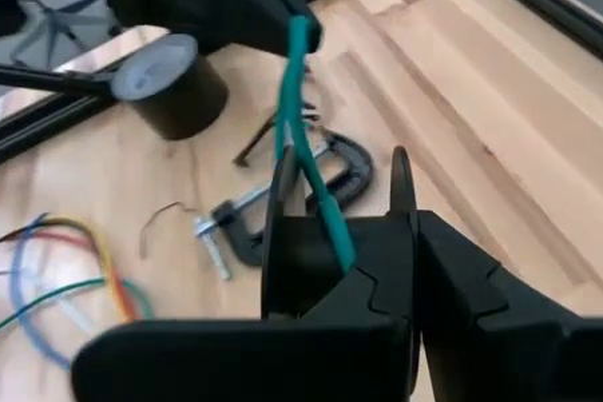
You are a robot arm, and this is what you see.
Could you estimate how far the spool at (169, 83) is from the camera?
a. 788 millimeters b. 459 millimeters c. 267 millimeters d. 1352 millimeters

b.

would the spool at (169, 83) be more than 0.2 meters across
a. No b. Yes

a.

